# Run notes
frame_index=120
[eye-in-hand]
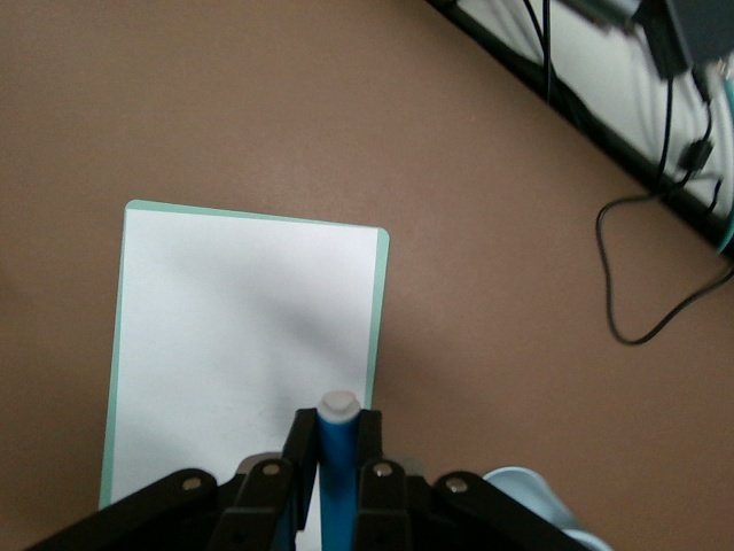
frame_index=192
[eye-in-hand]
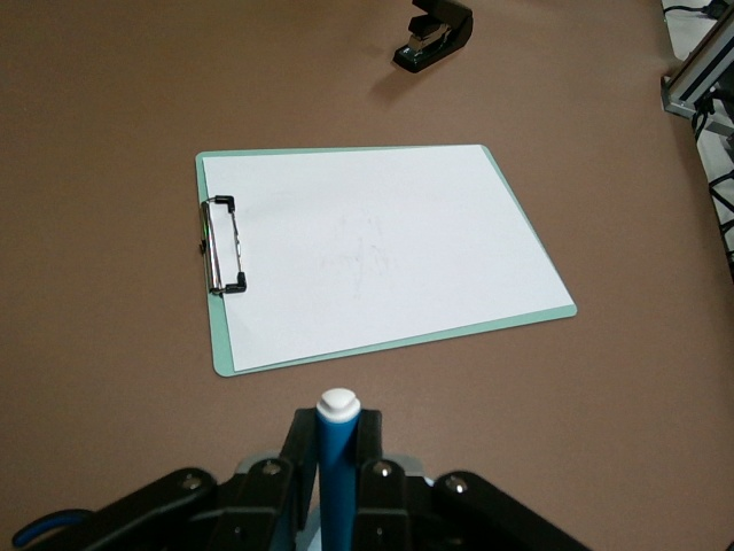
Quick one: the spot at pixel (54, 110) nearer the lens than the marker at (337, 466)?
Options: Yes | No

No

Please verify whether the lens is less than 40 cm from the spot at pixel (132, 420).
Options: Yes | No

Yes

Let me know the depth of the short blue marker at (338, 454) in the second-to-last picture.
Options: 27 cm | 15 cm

15 cm

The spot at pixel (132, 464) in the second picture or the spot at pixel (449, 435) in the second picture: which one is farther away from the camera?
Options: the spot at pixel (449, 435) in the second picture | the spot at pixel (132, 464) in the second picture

the spot at pixel (449, 435) in the second picture

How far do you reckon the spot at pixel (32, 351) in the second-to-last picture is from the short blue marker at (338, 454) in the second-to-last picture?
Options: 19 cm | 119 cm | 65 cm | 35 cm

35 cm

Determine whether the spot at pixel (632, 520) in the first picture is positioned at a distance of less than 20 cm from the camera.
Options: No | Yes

No

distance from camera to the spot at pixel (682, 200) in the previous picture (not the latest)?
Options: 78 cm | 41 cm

41 cm

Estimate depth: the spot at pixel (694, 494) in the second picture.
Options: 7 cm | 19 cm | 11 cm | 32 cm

32 cm

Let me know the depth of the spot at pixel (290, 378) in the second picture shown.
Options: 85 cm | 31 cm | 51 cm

31 cm

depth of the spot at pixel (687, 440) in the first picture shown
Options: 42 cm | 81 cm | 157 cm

42 cm

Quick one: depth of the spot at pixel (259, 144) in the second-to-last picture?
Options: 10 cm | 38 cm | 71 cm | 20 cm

38 cm

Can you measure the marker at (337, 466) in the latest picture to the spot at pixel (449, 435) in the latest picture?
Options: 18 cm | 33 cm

18 cm

